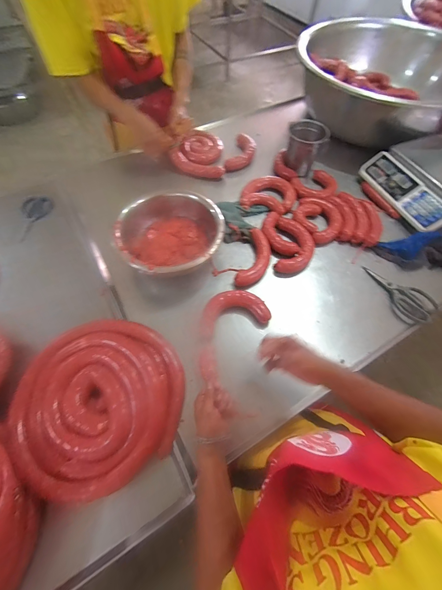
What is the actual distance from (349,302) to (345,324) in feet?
0.21

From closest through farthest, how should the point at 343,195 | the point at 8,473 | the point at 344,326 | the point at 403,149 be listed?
the point at 8,473 → the point at 344,326 → the point at 343,195 → the point at 403,149

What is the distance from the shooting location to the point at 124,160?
82.7 centimetres

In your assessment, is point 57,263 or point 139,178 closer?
point 57,263

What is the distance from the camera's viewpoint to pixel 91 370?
520mm

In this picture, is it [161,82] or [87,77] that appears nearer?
[87,77]

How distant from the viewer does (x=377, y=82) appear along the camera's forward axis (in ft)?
3.65

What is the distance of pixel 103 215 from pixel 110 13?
54.0 centimetres

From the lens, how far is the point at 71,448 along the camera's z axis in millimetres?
454

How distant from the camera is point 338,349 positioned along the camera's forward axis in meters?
0.65

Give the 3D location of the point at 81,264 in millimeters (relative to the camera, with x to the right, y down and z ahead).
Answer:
(-420, -91, 728)

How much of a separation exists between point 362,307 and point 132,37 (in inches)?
40.95

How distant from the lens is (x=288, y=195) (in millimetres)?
816

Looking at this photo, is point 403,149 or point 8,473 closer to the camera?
point 8,473

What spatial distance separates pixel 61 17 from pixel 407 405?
1208 mm

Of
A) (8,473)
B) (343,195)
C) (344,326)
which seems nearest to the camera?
(8,473)

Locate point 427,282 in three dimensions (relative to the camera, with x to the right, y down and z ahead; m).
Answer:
(0.615, -0.038, 0.720)

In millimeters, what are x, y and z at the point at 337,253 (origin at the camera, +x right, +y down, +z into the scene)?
(355, -127, 737)

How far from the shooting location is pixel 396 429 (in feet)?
1.28

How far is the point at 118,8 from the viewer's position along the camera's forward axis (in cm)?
66.6

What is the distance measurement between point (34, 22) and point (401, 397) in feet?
4.01

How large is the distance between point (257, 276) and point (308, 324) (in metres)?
0.22

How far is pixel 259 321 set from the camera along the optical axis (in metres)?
0.61
